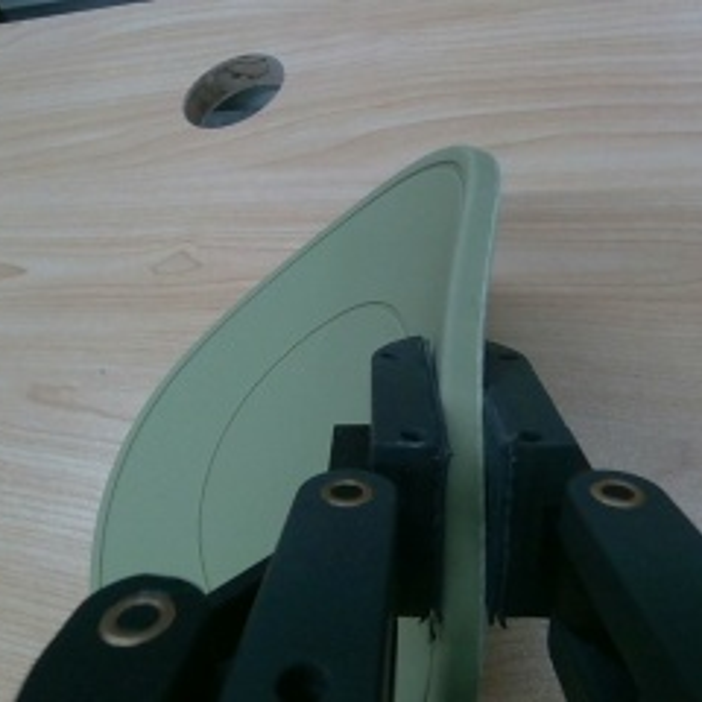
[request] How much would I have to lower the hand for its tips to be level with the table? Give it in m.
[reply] I'd estimate 0.06 m.
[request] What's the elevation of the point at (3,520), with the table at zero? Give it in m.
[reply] It's 0.00 m up.
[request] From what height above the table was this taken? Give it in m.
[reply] It's 0.16 m up.
